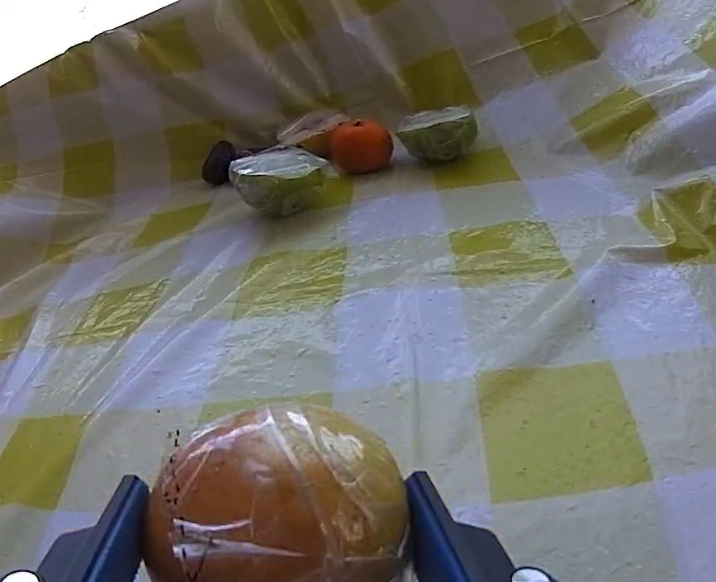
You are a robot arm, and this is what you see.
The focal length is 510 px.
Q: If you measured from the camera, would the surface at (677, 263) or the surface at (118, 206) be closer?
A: The surface at (677, 263) is the nearer one.
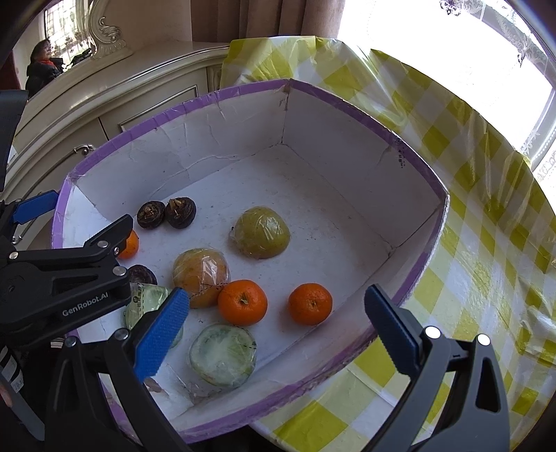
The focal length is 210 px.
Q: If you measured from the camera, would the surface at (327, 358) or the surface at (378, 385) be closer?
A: The surface at (327, 358) is the nearer one.
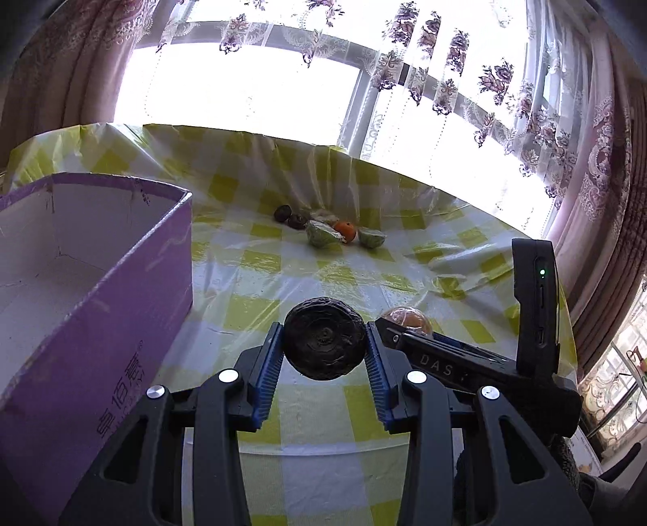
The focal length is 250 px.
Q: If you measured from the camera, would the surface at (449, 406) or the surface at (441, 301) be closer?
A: The surface at (449, 406) is the nearer one.
